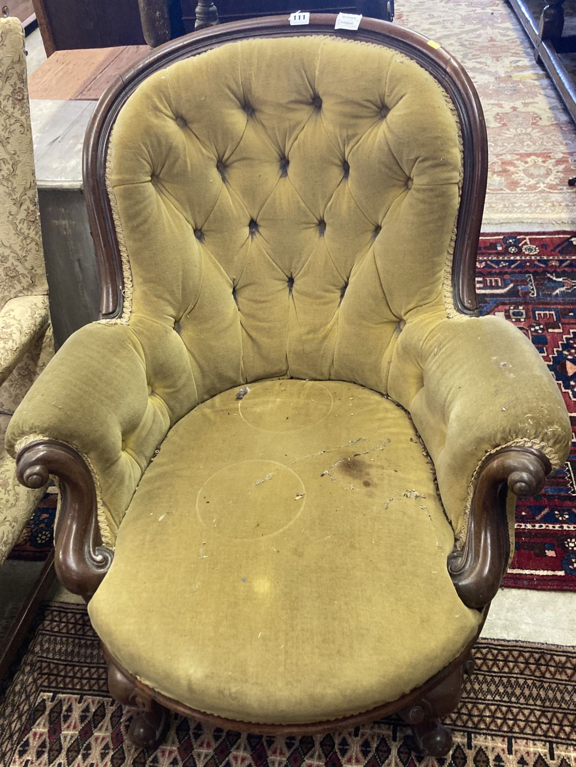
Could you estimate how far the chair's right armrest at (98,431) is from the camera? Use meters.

1.40 metres

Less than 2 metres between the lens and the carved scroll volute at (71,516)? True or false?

true

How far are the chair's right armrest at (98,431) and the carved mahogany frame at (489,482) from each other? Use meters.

0.56 metres

